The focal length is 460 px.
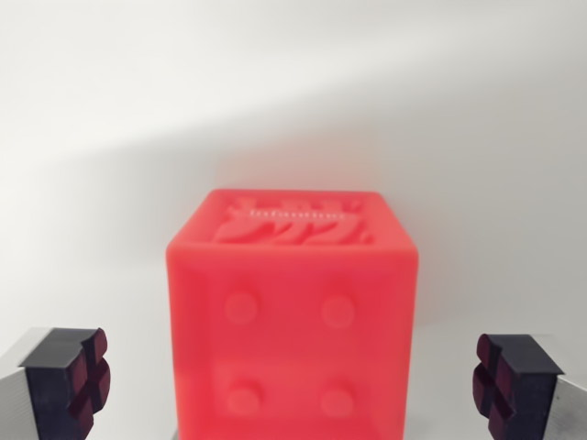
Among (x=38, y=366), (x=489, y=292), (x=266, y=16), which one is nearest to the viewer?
(x=38, y=366)

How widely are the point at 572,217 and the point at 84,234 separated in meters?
0.158

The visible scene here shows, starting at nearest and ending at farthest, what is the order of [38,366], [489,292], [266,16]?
[38,366] → [266,16] → [489,292]

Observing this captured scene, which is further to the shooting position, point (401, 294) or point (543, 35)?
point (543, 35)

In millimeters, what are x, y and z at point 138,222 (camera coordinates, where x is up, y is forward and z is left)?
(0, 151, 53)

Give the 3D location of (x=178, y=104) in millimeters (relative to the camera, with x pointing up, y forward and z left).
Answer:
(35, 140, 37)

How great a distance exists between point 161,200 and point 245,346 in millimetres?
65

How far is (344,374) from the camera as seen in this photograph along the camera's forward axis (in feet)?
0.353

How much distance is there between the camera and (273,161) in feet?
0.475

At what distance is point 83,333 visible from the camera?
0.107 meters

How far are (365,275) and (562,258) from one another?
3.55 inches

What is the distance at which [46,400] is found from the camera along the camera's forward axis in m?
0.095

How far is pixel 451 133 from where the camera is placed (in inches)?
5.58

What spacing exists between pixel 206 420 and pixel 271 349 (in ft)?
0.079

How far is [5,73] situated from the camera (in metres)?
0.138

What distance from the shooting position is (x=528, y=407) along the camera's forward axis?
0.312ft

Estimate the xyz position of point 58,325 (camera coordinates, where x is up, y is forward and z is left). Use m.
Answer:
(-0.036, 0.163, 0.084)

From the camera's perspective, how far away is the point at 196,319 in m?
0.102

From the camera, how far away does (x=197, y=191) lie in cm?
14.8

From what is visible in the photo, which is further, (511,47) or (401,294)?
(511,47)

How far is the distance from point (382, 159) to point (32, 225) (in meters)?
0.115

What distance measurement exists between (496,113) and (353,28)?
5.0 centimetres
